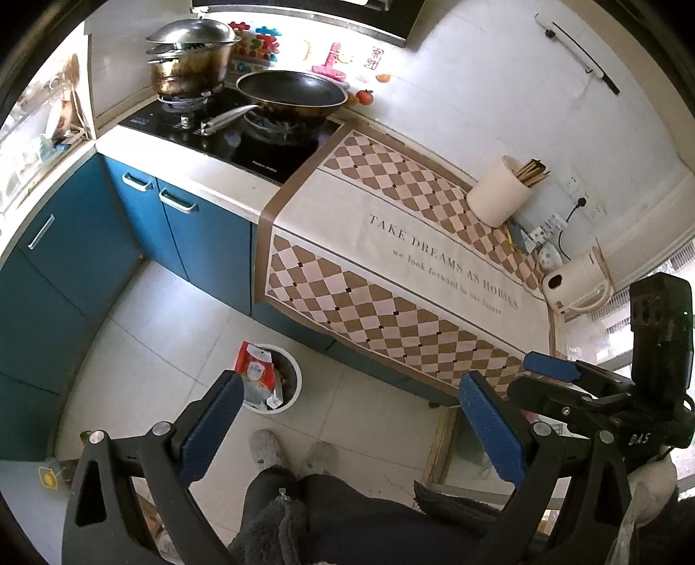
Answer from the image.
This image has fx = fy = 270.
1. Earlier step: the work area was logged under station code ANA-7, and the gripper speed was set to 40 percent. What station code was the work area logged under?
Station code ANA-7.
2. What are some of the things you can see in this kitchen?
There is a stove with a pot and a frying pan, a patterned cloth, a utensil holder, a kettle, blue cabinets and a bin.
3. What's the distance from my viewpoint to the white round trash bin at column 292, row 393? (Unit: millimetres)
877
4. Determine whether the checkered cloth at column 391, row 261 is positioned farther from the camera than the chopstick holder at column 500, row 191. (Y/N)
N.
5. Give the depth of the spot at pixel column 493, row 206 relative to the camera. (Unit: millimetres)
701
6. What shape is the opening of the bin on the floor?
The bin's opening is round.
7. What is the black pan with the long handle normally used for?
It is normally used for frying food on a stove.
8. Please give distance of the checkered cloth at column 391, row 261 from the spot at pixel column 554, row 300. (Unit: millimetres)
624
